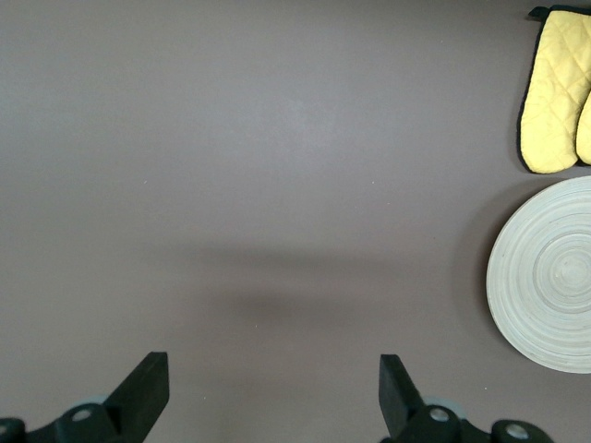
distance from camera to pixel (133, 199) (meters) = 0.541
depth to pixel (107, 224) (meters) = 0.546
distance from camera to pixel (454, 350) (meters) = 0.572
pixel (528, 186) range from camera (meters) = 0.537
pixel (114, 329) depth (from camera) (meters) = 0.568
